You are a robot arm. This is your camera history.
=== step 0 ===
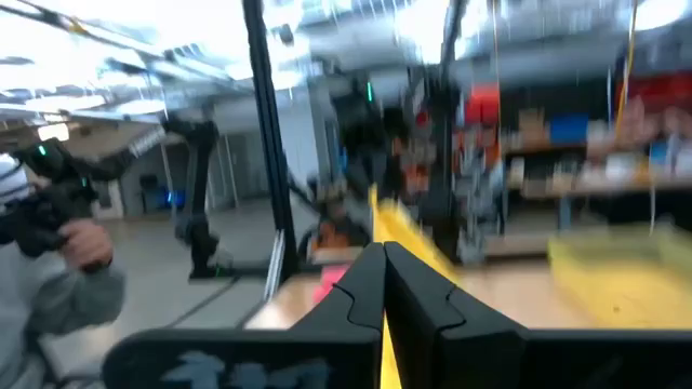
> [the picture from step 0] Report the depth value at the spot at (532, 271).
I'd say 2.2 feet.
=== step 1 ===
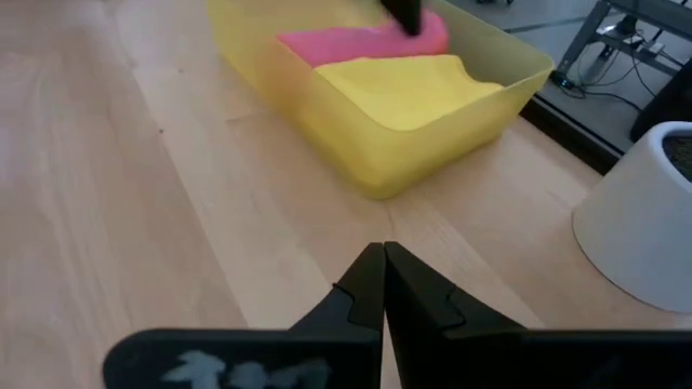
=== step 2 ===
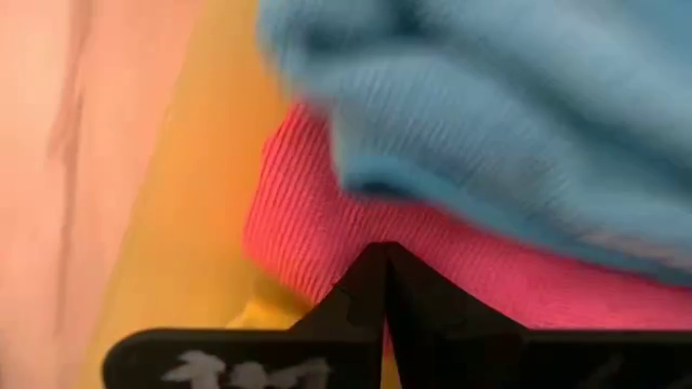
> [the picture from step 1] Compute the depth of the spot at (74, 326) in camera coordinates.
0.5 feet or so.
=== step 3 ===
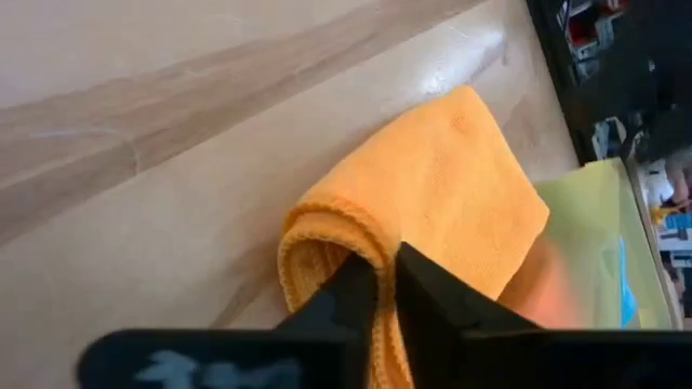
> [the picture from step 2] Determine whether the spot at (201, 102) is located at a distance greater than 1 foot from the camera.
No
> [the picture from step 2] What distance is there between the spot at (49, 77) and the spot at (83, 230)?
Around 0.2 feet, point to point.
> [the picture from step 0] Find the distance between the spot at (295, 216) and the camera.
It's about 2.6 feet away.
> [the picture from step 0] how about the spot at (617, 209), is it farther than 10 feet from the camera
No
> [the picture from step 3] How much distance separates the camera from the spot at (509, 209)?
I'd say 0.6 feet.
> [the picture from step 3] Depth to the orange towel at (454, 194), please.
Close to 0.5 feet.
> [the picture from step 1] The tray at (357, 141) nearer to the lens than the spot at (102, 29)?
Yes
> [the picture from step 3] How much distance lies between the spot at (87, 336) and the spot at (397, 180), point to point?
approx 0.3 feet
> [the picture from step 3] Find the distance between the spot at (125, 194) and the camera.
Roughly 0.3 feet.
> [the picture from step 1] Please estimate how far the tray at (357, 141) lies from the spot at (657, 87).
I'd say 9.3 feet.
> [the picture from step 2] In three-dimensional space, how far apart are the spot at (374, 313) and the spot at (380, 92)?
It comes to 0.2 feet.
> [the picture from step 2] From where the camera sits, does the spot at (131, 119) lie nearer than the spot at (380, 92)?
No
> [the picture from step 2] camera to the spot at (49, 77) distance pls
0.5 feet.
